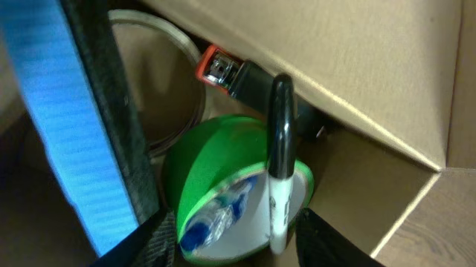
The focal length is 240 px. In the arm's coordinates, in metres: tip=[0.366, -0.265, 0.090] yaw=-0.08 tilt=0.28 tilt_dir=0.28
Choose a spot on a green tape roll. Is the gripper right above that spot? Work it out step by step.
Green tape roll: pixel (217, 156)
Where the gripper would land: (223, 186)
Gap right in the image ≈ -0.001 m
Gap up in the image ≈ 0.010 m
Image right, in the arm's axes = (cos(yaw), sin(yaw)) = (cos(-0.08), sin(-0.08)) = (0.997, -0.080)
Image up, in the arm's axes = (-sin(yaw), cos(yaw)) = (0.080, 0.997)
Move = gap right × image right + gap up × image up = -0.001 × (0.997, -0.080) + 0.010 × (0.080, 0.997) = (0.000, 0.010) m
Target = tip + move = (0.366, -0.265) + (0.000, 0.010) = (0.366, -0.255) m
Distance to move = √(0.000² + 0.010²) = 0.010 m
Lined up (within 0.02 m)? 0.010 < 0.02, so yes
